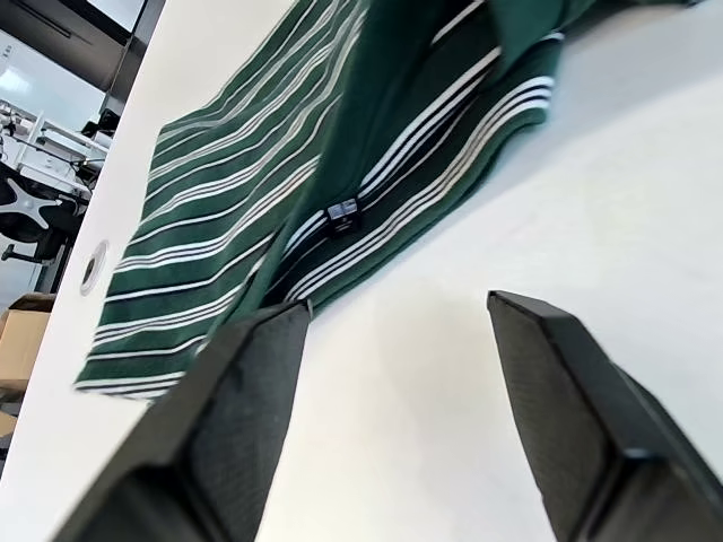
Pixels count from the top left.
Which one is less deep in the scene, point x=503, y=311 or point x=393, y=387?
point x=503, y=311
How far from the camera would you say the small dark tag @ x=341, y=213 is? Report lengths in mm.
171
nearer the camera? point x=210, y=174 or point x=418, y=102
point x=418, y=102
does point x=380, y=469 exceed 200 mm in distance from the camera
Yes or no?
No.
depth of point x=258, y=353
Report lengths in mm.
70
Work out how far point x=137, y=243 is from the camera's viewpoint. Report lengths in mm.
300
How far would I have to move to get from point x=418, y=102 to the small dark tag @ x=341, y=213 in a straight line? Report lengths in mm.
61
